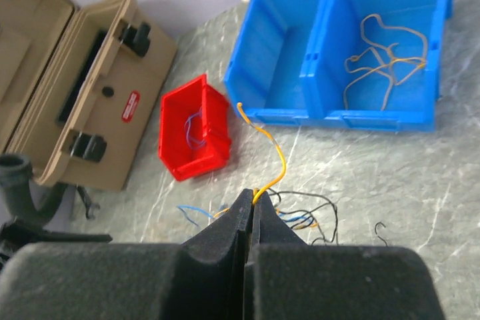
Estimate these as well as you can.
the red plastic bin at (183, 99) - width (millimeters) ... 133
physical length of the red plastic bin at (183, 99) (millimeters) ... 187
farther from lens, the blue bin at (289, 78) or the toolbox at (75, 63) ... toolbox
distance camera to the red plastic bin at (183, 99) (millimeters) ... 609
